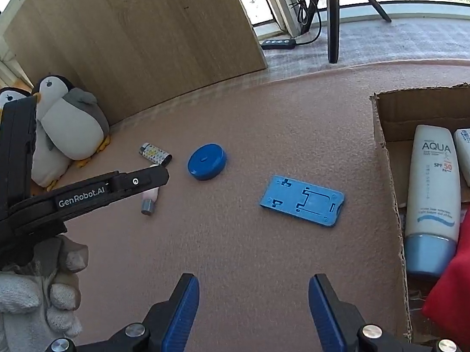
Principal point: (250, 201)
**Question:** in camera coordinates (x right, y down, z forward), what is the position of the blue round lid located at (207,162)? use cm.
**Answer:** [-5.4, -5.9, 31.1]

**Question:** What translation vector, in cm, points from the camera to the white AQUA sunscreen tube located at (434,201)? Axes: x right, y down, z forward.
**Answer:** [13.7, -0.8, 16.6]

